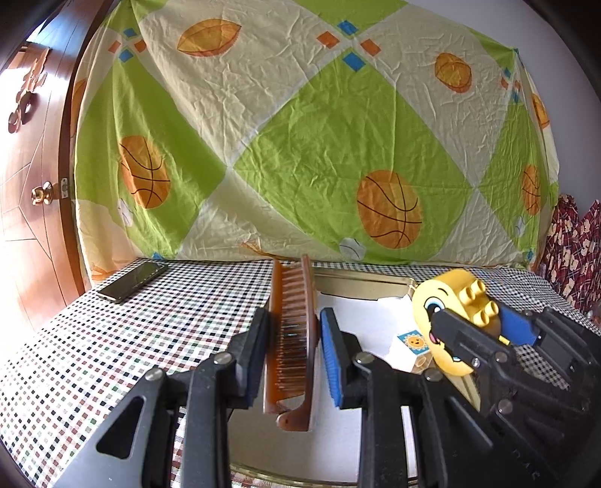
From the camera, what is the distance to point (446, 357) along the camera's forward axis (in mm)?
102

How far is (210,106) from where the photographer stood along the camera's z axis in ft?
1.14

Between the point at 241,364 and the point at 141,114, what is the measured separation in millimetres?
522

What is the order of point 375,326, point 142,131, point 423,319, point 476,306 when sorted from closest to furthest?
point 476,306 < point 423,319 < point 375,326 < point 142,131

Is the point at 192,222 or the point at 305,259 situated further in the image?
the point at 192,222

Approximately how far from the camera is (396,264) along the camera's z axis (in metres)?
0.49

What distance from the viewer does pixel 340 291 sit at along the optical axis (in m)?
0.35

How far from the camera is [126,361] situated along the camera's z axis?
18.9 centimetres

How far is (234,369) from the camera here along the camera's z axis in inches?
2.95

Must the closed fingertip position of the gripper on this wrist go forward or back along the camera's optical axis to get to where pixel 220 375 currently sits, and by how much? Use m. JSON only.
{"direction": "back", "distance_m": 0.061}

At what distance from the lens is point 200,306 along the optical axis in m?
0.32

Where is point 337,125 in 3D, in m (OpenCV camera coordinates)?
(0.080, -0.239, 0.366)

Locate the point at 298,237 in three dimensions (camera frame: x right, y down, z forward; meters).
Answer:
(0.008, -0.038, 0.469)

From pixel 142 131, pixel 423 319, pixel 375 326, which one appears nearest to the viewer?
pixel 423 319

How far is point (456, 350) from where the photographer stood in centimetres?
8.7

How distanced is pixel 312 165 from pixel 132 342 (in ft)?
1.31

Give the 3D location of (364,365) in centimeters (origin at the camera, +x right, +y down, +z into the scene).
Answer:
(2.6, 4.0, 7.4)

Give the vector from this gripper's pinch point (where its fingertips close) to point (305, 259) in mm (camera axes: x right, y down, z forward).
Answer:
(8, -33, 9)

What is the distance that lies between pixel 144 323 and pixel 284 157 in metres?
0.36

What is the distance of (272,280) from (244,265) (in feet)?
1.15

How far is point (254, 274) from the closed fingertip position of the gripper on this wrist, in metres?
0.31

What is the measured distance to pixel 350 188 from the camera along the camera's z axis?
0.41 metres

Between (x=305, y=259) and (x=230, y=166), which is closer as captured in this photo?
(x=305, y=259)

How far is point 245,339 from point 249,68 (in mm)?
459

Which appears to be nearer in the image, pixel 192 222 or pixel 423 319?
pixel 423 319

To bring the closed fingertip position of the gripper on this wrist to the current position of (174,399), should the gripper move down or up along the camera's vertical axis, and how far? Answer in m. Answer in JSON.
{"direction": "down", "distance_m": 0.018}

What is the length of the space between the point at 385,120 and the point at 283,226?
298mm
